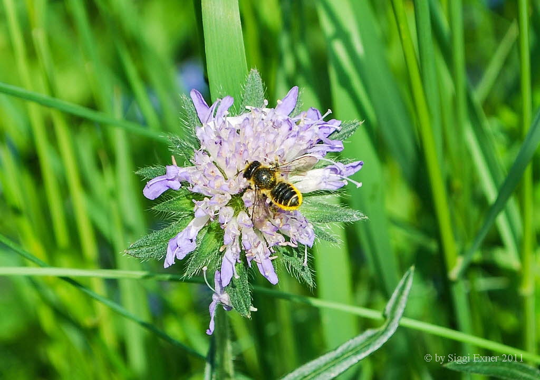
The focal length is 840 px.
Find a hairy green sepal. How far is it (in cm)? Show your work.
Position in the image: (155, 242)
Endpoints: (130, 255), (189, 221)
Span in the image = √((189 - 130)² + (255 - 221)²) = 68 px
Real span ≈ 1.0 cm
Depth = focal length · real span / span in the image = 840 · 1.0 / 68 = 12.4 cm
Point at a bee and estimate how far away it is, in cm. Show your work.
Position in the image: (277, 183)
Endpoints: (254, 193), (317, 159)
Span in the image = √((317 - 254)² + (193 - 159)²) = 72 px
Real span ≈ 1.1 cm
Depth = focal length · real span / span in the image = 840 · 1.1 / 72 = 12.8 cm
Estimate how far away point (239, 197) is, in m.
0.134
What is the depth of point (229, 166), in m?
0.131
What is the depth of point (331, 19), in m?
0.161
